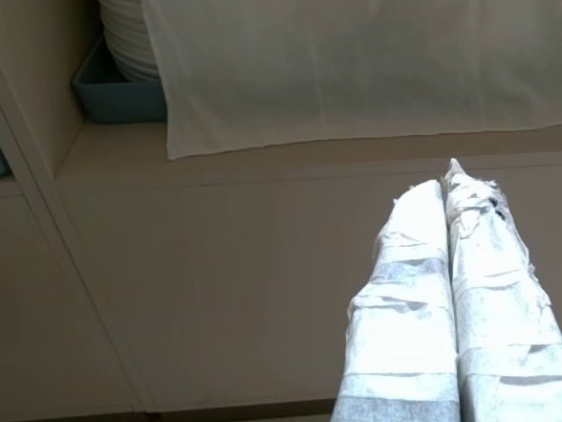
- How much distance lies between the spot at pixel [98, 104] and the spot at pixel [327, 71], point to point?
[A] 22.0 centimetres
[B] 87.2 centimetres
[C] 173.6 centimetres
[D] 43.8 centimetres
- A
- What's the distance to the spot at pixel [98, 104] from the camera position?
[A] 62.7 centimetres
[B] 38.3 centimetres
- A
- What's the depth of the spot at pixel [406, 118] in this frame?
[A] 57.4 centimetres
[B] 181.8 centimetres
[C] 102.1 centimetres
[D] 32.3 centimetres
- A
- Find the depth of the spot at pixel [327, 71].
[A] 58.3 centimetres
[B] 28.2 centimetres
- A
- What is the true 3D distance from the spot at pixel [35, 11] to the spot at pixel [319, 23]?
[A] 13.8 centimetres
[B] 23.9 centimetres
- B
